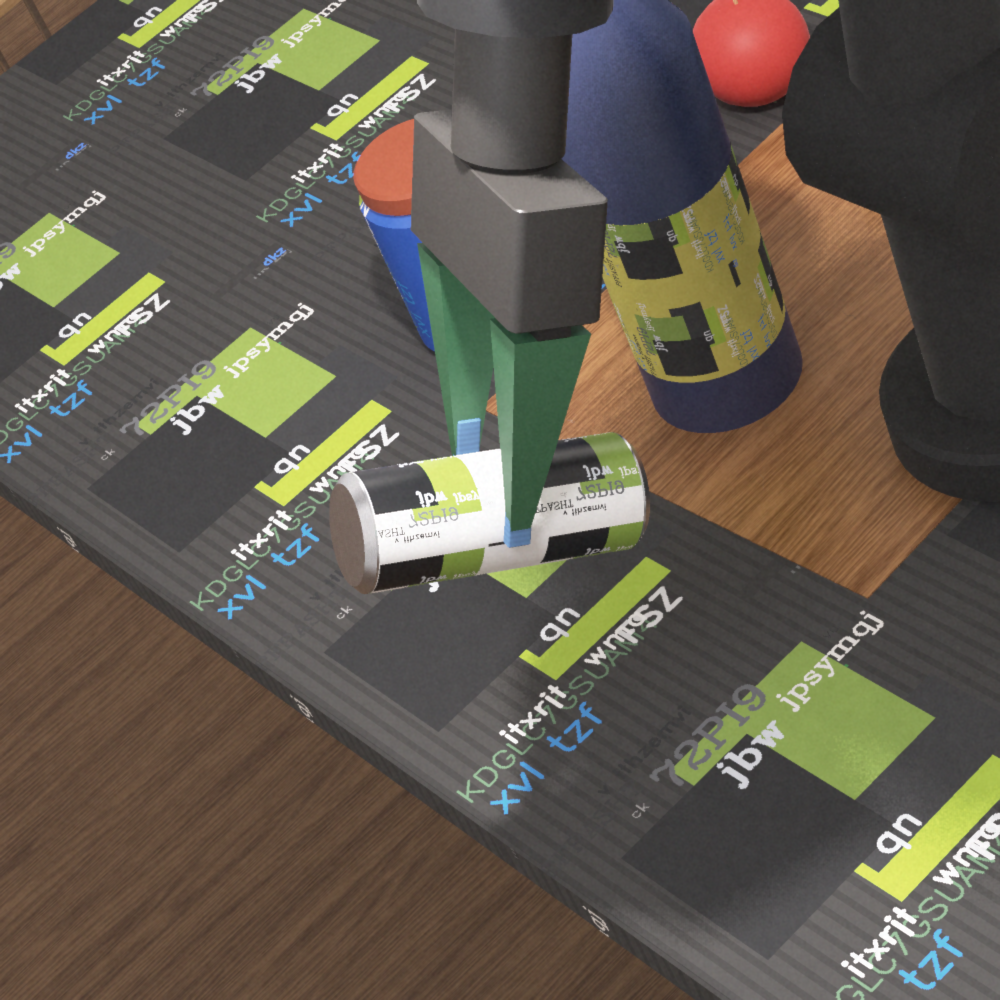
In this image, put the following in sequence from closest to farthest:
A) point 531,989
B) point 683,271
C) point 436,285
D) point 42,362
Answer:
point 436,285 < point 683,271 < point 42,362 < point 531,989

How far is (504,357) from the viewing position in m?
1.08

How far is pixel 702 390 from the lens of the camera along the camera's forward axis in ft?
4.72

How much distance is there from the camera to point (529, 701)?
4.489ft

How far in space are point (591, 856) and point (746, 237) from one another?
0.34 metres

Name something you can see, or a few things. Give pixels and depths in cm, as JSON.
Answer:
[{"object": "can", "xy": [468, 514], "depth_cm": 112.9}]

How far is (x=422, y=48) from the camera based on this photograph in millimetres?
1818

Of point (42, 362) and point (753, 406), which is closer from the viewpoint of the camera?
point (753, 406)

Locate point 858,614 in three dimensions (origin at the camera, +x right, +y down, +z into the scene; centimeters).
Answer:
(18.1, 5.8, 133.6)

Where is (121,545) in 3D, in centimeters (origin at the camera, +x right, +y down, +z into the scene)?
(-22.3, 2.7, 155.9)

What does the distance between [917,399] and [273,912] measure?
128.8 cm

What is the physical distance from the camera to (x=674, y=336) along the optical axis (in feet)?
4.63

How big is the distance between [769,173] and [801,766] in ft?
1.50

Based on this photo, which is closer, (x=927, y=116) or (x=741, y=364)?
(x=927, y=116)

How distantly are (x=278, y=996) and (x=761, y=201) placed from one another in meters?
1.12

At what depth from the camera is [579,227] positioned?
1043 mm

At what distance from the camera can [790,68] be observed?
63.55 inches

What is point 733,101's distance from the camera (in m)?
1.63
